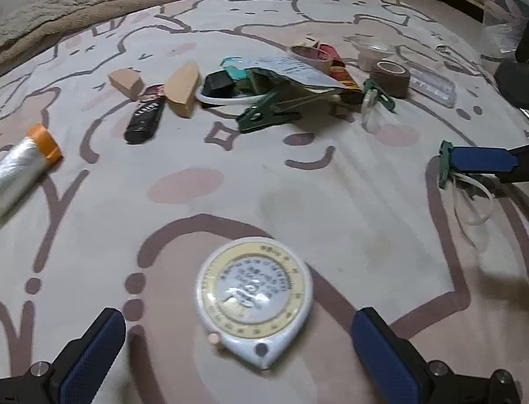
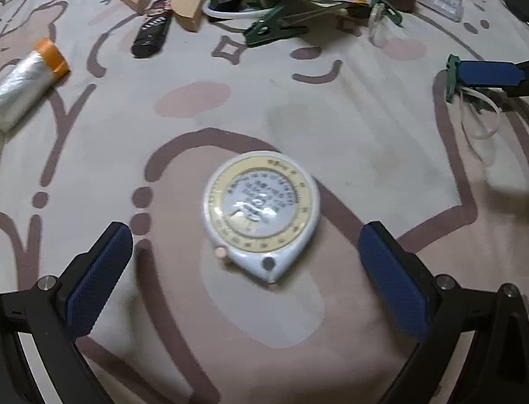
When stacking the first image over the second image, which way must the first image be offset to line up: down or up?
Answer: up
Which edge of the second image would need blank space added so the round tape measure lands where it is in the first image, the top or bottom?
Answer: top
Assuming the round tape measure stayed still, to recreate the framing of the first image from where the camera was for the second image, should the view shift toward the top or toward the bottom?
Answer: toward the top
